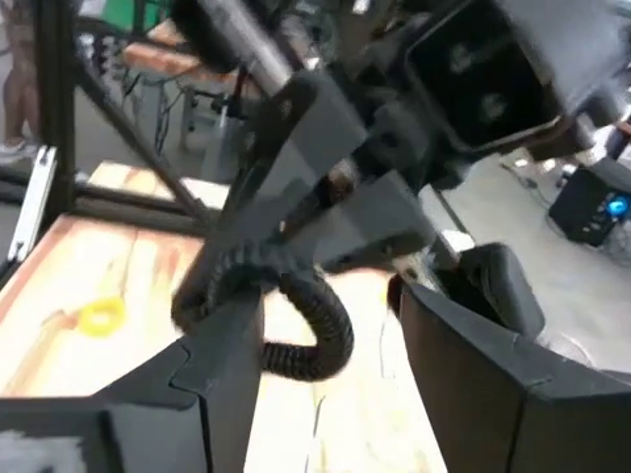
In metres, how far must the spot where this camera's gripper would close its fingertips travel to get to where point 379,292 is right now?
0.584

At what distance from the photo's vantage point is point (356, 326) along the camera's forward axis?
603 millimetres

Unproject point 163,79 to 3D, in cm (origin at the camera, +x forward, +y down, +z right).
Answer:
(151.8, -57.1, -55.2)

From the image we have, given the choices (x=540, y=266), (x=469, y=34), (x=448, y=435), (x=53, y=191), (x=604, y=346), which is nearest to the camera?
(x=448, y=435)

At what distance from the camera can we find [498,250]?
16.0 cm

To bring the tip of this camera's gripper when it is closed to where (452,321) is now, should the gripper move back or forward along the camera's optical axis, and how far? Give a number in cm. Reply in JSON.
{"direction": "back", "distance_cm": 2.4}

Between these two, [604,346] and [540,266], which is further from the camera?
[540,266]

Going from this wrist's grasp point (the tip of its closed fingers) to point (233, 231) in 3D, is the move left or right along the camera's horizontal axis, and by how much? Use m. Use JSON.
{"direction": "left", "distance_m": 0.030}

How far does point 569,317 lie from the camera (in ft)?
7.910

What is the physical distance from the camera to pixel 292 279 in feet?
0.358

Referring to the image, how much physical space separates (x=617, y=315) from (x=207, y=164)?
255.6cm

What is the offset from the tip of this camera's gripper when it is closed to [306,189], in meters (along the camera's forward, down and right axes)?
(0.023, -0.032, -0.009)

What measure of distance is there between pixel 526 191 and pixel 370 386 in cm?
390.4

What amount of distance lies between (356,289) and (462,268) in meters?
0.506

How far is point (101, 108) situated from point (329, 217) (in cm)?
51.6

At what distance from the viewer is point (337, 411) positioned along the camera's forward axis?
18.86 inches

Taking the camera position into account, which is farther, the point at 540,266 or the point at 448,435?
the point at 540,266

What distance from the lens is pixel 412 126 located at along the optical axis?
0.142 m

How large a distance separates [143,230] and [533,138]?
1.991ft

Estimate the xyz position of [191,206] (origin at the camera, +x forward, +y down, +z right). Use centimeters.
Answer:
(63.9, -4.5, -18.8)

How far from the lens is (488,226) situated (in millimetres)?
3093

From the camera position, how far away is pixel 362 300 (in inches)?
25.65

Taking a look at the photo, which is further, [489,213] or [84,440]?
[489,213]

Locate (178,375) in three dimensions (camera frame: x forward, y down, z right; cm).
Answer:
(6.2, 2.0, -2.0)

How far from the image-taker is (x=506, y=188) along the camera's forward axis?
3.835m

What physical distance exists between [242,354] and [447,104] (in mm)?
107

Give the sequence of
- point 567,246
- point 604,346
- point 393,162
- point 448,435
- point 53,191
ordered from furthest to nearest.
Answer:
point 567,246 > point 604,346 > point 53,191 > point 393,162 > point 448,435
